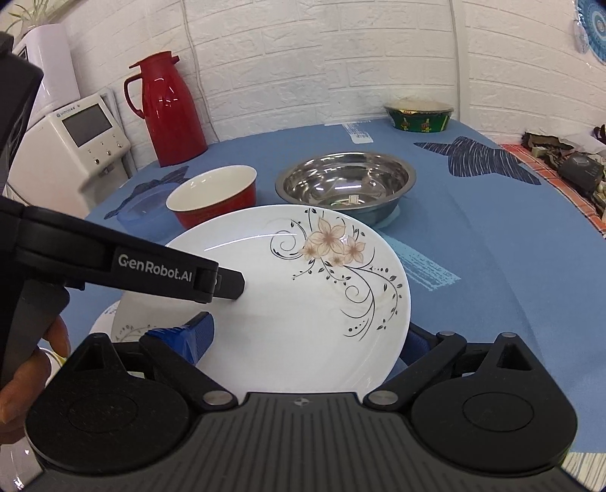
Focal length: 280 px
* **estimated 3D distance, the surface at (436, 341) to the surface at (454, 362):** 1.5 centimetres.
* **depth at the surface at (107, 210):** 48.1 centimetres.
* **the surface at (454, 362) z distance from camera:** 7.4 centimetres.
